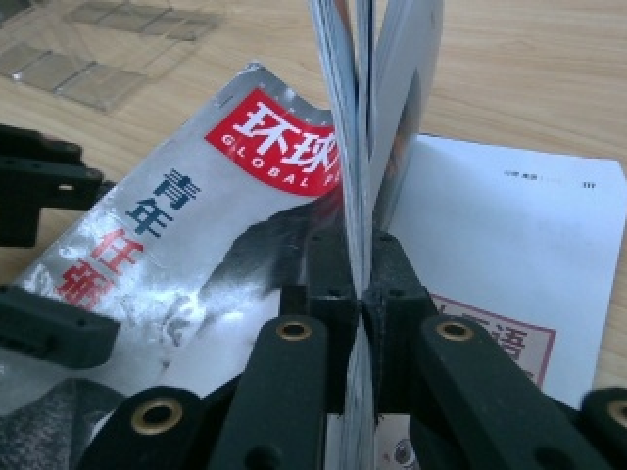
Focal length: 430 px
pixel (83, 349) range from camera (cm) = 14.6
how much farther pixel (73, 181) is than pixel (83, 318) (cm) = 5.6
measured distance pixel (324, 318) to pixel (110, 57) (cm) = 39.4
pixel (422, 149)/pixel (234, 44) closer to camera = pixel (422, 149)
